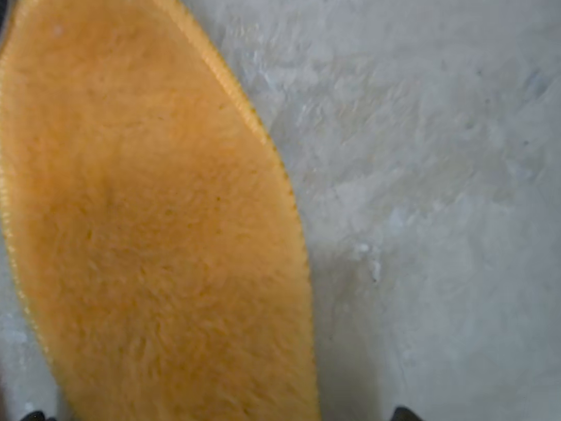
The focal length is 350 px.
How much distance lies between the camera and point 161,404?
89mm

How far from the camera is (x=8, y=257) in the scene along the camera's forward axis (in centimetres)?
8.6

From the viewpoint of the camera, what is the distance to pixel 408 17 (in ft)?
0.374

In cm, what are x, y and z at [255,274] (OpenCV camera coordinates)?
(-0.8, 1.7, 9.8)

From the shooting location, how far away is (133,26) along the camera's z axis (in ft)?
0.298

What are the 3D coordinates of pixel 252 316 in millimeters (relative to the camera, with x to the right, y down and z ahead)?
(-8, 28, 97)

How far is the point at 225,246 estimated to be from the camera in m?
0.096

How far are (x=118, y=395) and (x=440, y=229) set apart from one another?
0.339 feet

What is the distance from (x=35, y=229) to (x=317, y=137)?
8.4 centimetres

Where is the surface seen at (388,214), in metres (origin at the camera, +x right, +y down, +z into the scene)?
(0.030, 0.002, 0.110)

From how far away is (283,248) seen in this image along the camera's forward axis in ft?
0.327

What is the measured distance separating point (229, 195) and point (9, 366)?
0.080 m

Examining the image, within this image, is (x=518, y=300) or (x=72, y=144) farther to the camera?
(x=518, y=300)

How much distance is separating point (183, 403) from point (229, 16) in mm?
104

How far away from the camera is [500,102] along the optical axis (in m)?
0.118

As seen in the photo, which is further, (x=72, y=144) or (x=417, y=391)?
(x=417, y=391)

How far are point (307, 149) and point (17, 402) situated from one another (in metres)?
0.110

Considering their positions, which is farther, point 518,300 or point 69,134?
point 518,300

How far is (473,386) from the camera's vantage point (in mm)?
113

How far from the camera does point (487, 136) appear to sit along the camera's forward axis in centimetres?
11.7
